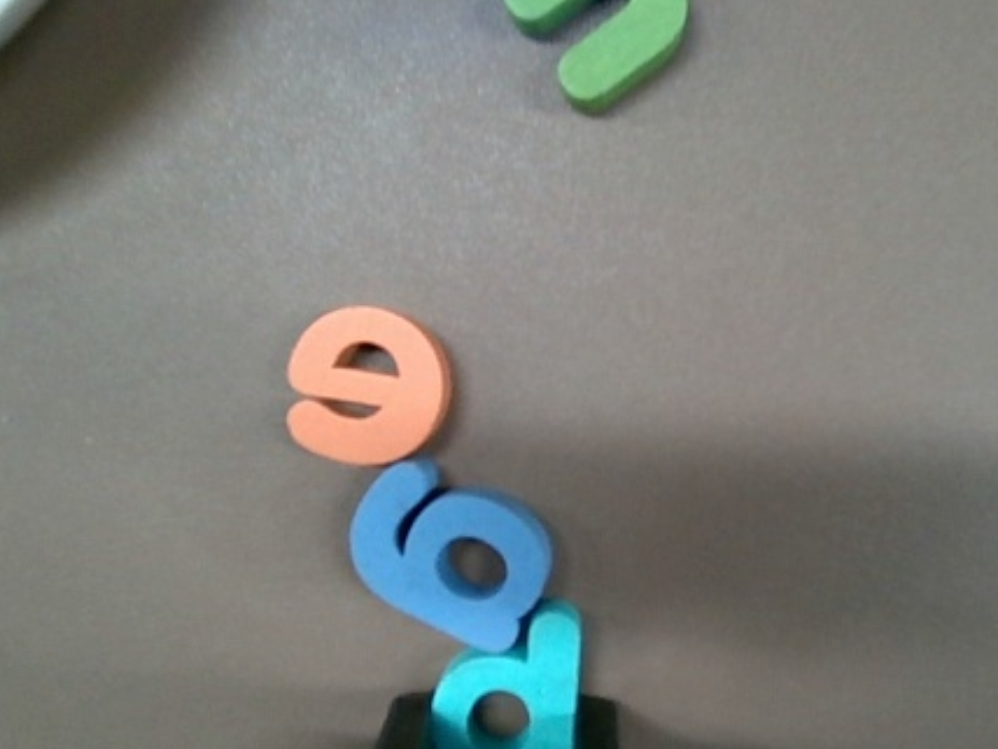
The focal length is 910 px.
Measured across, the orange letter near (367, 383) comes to 2.6 centimetres.
